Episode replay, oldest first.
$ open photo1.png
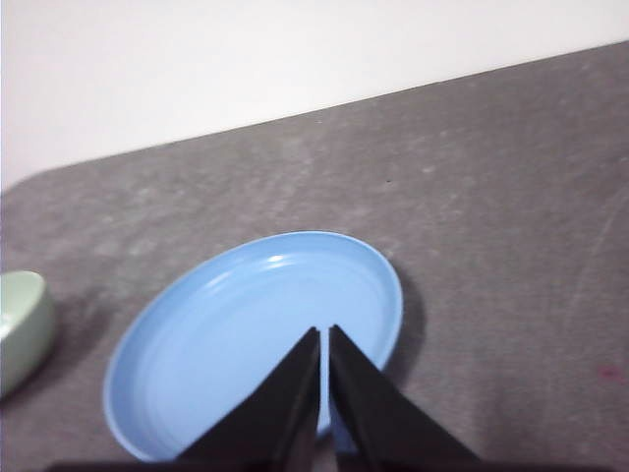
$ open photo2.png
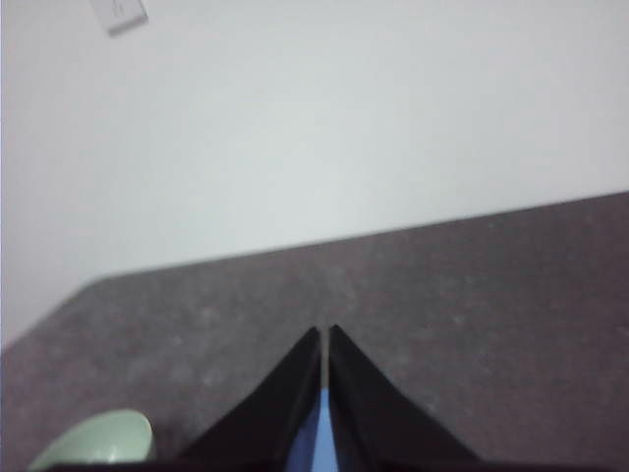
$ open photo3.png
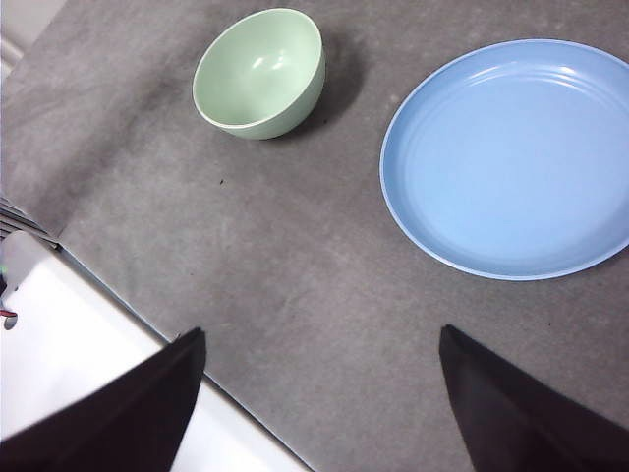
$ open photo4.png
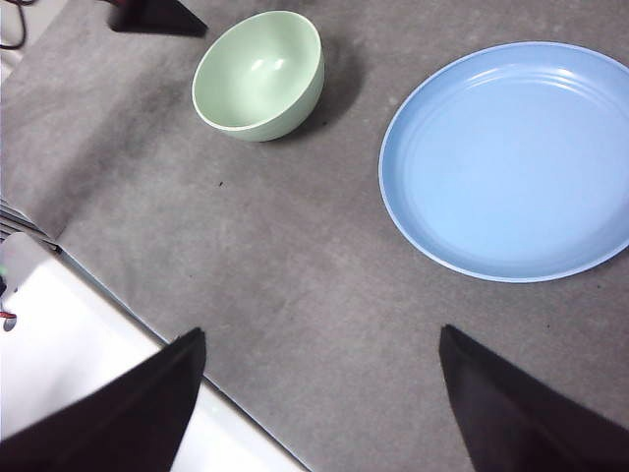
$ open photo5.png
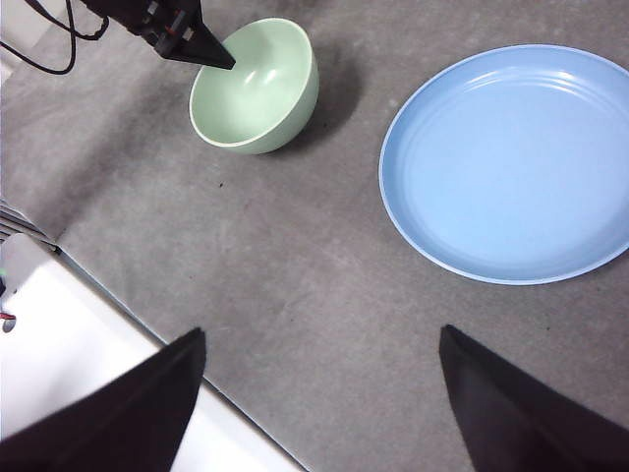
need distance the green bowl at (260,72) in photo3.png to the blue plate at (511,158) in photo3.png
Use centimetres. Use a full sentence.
distance from the green bowl at (260,72) in photo3.png to the blue plate at (511,158) in photo3.png is roughly 27.2 cm

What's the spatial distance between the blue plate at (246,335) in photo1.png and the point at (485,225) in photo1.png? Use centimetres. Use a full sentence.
The 3D distance between the blue plate at (246,335) in photo1.png and the point at (485,225) in photo1.png comes to 20.2 cm.

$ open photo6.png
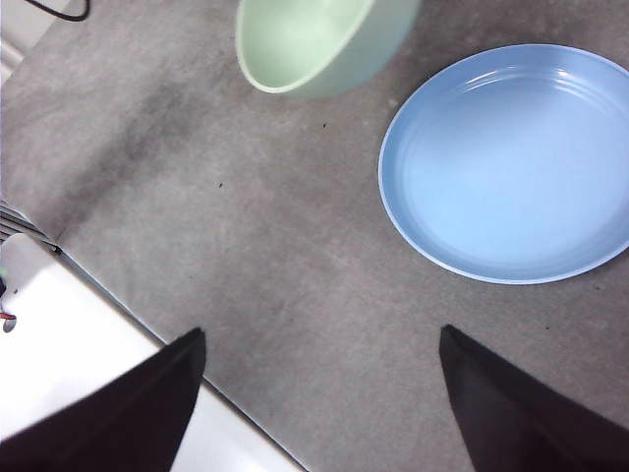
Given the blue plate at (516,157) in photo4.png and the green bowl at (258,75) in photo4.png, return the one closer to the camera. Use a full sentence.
Of the blue plate at (516,157) in photo4.png and the green bowl at (258,75) in photo4.png, the one in front from the camera's view is the blue plate.

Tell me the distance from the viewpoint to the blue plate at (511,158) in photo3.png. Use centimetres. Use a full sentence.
The camera sees the blue plate at (511,158) in photo3.png at a depth of 35.2 cm.

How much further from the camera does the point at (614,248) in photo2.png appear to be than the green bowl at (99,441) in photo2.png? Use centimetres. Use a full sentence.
The camera's distance to the point at (614,248) in photo2.png is greater than its distance to the green bowl at (99,441) in photo2.png by 9.7 cm.

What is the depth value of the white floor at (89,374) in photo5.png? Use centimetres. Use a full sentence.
The photo places the white floor at (89,374) in photo5.png at a depth of 42.2 cm.

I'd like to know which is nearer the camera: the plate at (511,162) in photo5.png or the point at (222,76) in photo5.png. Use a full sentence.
For the plate at (511,162) in photo5.png versus the point at (222,76) in photo5.png, closer to the camera is the plate at (511,162) in photo5.png.

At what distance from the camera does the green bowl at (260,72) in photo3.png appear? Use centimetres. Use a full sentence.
The green bowl at (260,72) in photo3.png lies at roughly 47.4 cm from the camera.

